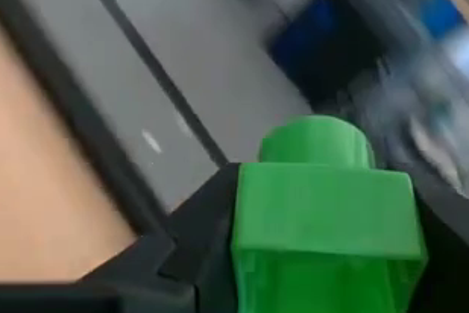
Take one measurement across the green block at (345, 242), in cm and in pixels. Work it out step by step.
Real span: about 3.1 cm
Edges: (231, 242), (424, 242)
Span in pixels = 424 - 231 = 193 px
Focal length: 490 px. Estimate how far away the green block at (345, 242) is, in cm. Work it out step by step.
Depth = focal length * real span / span in pixels = 490 * 3.1 / 193 = 7.9 cm
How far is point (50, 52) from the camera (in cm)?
33.1
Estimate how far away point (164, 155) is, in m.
1.56
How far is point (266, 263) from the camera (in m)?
0.08
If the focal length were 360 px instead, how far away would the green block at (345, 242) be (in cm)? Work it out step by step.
Depth = focal length * real span / span in pixels = 360 * 3.1 / 193 = 5.8 cm
